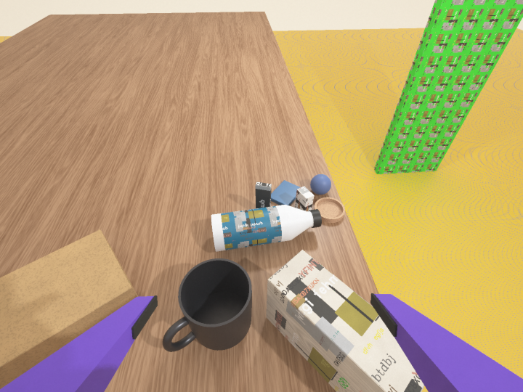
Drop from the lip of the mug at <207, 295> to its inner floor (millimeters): 78 mm
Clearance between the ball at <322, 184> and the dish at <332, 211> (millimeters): 8 mm
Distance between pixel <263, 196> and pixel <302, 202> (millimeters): 70 mm
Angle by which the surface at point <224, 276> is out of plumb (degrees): 1 degree
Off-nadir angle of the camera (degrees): 45 degrees
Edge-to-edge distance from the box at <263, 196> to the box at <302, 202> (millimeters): 47 mm
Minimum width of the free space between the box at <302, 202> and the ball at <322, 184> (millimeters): 34 mm
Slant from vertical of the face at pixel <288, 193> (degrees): 90 degrees
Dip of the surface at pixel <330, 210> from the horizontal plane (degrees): 0 degrees
